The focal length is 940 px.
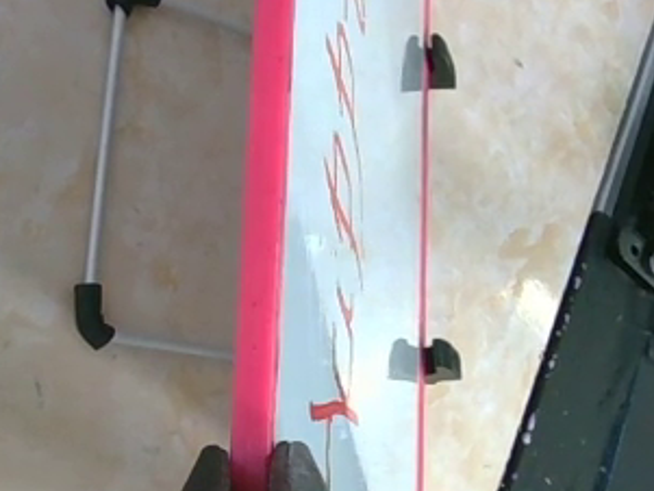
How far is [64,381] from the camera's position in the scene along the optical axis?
1.144ft

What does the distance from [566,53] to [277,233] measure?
1.526 feet

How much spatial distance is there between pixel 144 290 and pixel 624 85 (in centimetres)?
36.3

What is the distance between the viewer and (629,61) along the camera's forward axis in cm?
61.4

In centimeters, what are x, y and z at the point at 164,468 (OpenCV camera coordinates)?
(-6.5, 8.9, 36.5)

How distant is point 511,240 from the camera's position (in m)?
0.515

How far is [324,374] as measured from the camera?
7.27 inches

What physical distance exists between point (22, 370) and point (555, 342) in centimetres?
29.7

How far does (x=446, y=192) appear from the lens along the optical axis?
0.493 m

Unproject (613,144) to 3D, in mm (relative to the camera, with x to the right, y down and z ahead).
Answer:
(171, -59, 588)

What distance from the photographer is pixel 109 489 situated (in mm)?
349

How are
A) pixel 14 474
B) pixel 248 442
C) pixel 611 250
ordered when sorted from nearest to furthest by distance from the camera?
pixel 248 442, pixel 14 474, pixel 611 250

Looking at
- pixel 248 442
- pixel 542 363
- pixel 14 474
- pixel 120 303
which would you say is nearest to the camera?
pixel 248 442

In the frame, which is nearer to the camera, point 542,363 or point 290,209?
point 290,209

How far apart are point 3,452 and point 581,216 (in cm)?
35.9

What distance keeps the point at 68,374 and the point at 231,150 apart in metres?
0.126

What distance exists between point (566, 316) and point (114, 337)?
27.1 cm

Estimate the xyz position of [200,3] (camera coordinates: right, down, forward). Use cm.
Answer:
(-5.7, -10.6, 42.6)

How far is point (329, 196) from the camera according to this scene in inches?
7.58

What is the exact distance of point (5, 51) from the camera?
36.5 cm

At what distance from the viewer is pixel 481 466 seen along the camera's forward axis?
0.468 meters

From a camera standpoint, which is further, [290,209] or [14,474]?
[14,474]
